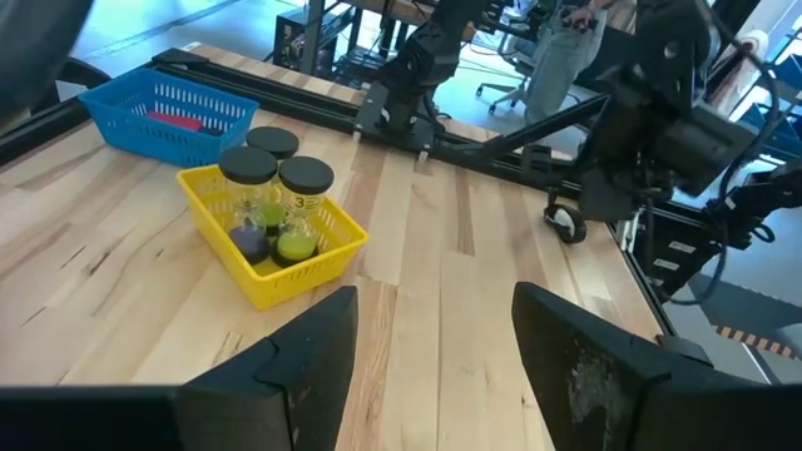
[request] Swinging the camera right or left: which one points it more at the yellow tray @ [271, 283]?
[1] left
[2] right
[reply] [1] left
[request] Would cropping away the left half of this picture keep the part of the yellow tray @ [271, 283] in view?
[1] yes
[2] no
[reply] [2] no
